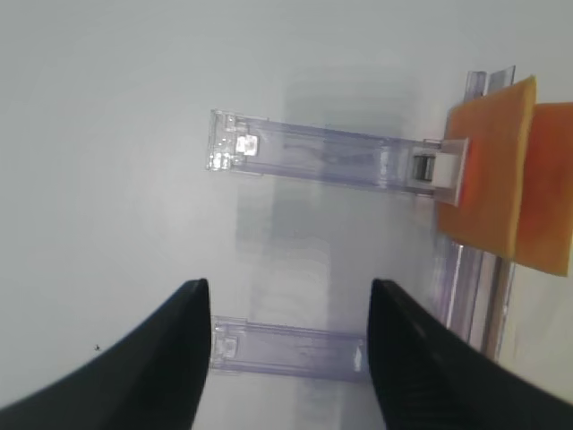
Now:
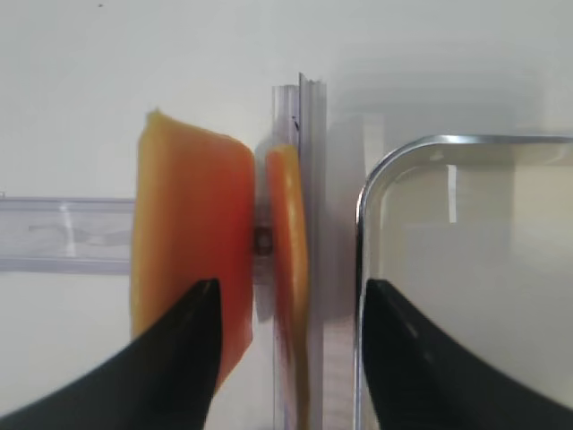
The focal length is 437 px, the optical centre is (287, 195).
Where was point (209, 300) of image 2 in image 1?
on the gripper
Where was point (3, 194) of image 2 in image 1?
[269, 121]
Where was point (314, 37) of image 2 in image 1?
[503, 43]
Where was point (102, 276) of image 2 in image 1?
[334, 185]
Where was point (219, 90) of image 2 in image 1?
[436, 68]
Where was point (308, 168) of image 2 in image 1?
hidden
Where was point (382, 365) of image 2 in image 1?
on the gripper
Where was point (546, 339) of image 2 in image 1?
out of view
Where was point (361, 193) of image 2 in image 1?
hidden
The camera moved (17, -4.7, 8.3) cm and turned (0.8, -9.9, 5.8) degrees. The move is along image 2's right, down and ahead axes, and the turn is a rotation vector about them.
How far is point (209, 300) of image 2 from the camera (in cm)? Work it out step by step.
Match in image 1: it moves with the camera, so can't triangulate
Estimated depth ≈ 10.5 cm
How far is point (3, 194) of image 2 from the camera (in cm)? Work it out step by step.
Match in image 1: (269, 121)
Lens distortion: small
Corrected for the turn = (269, 121) rotated by (-0.8, 9.9, -5.8) degrees = (338, 125)
Disparity in x = 338 − 3 = 335 px
Pixels from centre = 338 − 287 = 51 px
Depth = (focal length × move right − pixels from centre × move ahead) / disparity = (437 × 17 − 51 × 8.3) / 335 = (7429 − 423.3) / 335 = 7005.7 / 335 = 20.9 cm
